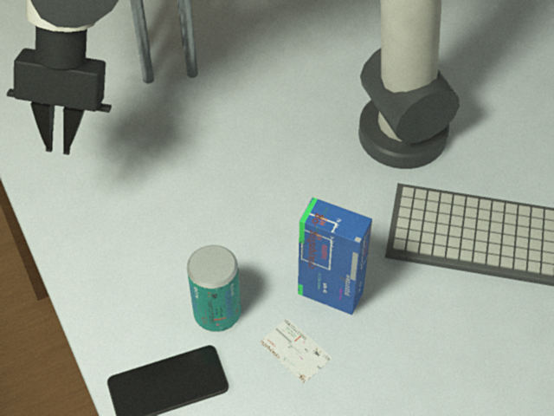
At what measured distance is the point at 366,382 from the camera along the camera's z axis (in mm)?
1308

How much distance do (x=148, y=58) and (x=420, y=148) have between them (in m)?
0.454

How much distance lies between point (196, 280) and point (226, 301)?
0.185 ft

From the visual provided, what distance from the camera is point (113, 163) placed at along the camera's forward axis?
1.528m

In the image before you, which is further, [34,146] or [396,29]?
[34,146]

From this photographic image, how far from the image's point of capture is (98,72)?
3.855 ft

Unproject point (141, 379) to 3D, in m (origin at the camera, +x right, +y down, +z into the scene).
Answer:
(-0.178, 0.225, 1.304)

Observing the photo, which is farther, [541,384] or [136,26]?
[136,26]

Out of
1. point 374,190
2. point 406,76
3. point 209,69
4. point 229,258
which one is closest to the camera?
point 229,258

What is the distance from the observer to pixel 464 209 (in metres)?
1.456

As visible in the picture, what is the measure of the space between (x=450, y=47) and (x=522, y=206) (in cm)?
35.1

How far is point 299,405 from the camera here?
4.232 feet

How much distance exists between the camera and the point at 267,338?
1.347 metres

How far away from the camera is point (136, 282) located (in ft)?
4.598

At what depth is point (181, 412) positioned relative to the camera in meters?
1.284

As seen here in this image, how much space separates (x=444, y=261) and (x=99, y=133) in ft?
1.883

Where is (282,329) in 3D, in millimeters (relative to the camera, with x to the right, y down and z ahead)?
(8, 166, 1354)
